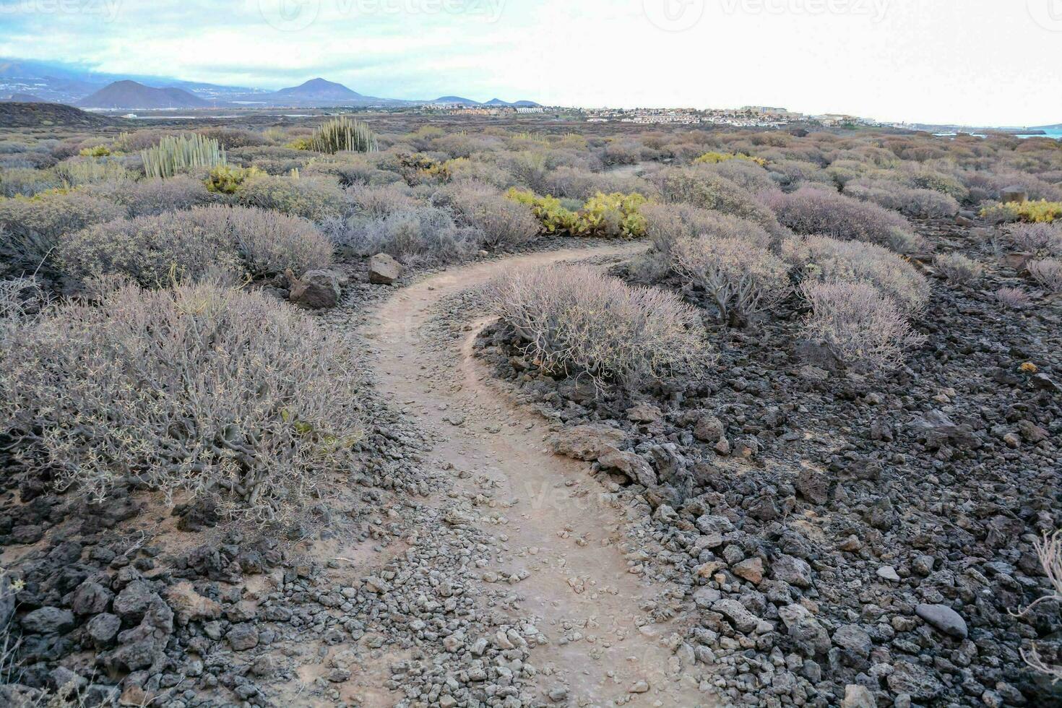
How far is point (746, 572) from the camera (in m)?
3.258
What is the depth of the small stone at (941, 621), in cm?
287.7
